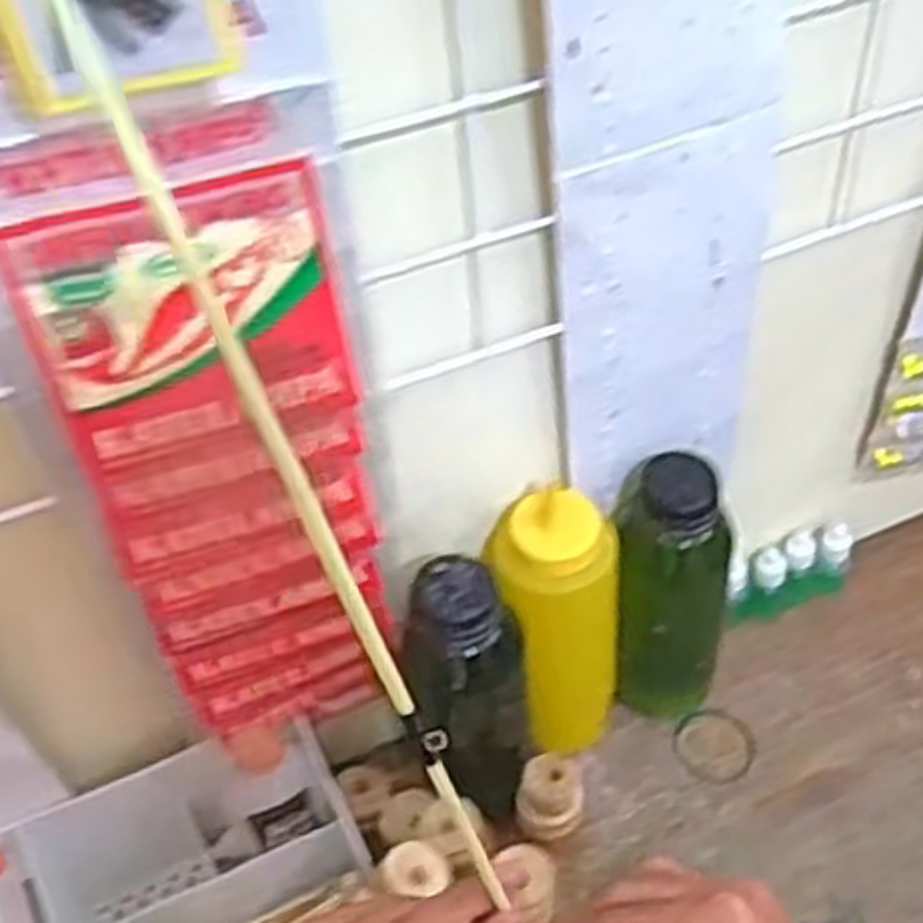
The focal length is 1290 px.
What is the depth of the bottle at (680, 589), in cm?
70.7
